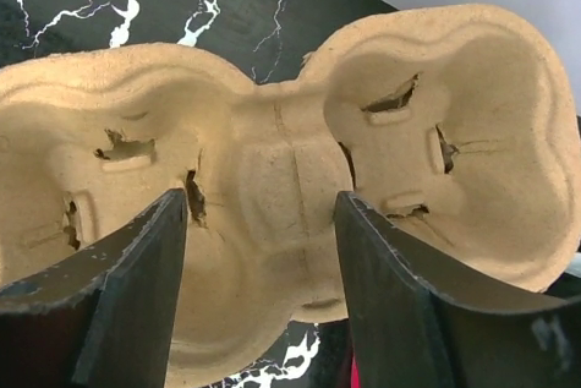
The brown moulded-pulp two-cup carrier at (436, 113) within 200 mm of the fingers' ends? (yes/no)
Yes

